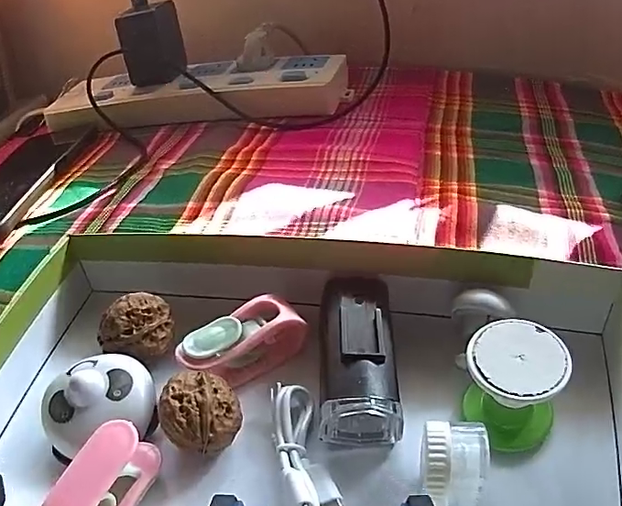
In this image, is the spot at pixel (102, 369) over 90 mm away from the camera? Yes
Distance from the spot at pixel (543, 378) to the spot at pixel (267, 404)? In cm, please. 9.8 cm
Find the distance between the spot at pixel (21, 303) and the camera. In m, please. 0.214 m
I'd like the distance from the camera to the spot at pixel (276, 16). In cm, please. 49.1 cm
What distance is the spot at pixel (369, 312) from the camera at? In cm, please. 20.1 cm
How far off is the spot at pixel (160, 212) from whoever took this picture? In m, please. 0.317 m
